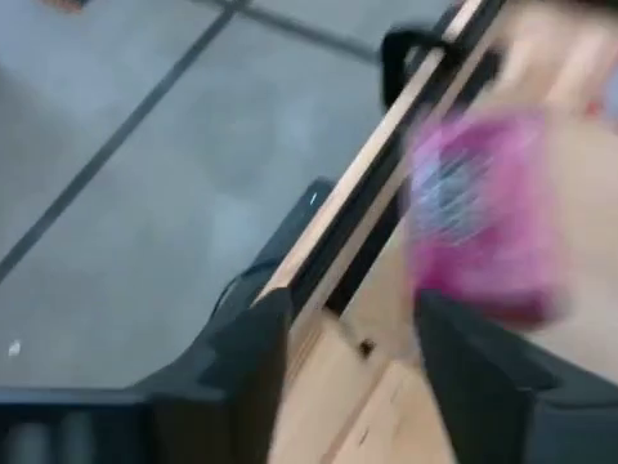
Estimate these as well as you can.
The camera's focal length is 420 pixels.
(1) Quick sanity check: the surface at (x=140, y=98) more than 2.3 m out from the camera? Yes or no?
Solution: no
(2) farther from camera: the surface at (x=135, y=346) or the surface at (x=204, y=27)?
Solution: the surface at (x=204, y=27)
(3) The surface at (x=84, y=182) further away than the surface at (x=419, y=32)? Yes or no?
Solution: yes
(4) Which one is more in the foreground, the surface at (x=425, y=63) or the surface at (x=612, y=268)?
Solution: the surface at (x=612, y=268)
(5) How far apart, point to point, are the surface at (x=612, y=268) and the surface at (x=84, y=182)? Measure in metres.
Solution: 1.75 m
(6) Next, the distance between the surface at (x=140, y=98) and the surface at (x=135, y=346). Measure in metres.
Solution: 1.01 m
